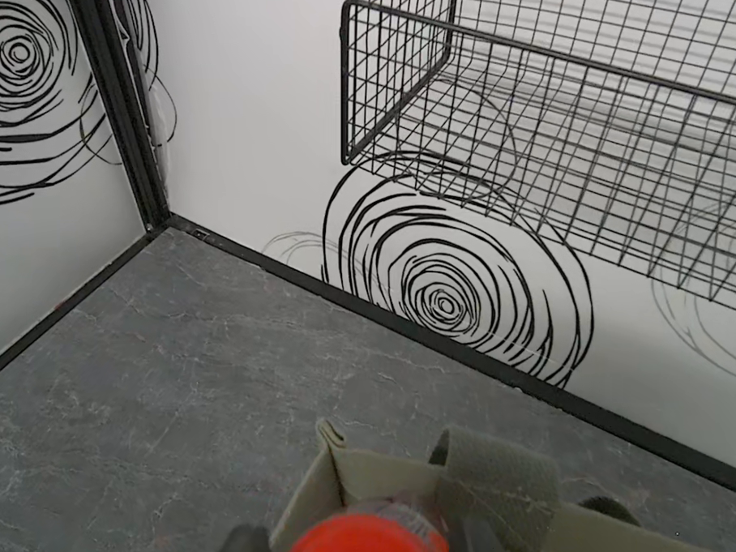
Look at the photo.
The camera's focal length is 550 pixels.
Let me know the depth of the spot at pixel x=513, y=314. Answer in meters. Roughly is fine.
0.58
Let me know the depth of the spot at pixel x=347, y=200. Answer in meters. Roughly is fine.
0.61
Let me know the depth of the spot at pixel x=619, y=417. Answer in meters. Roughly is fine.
0.57
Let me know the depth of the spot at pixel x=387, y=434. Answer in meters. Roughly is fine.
0.53
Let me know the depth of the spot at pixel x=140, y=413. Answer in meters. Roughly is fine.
0.54
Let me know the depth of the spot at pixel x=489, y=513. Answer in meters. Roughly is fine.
0.21
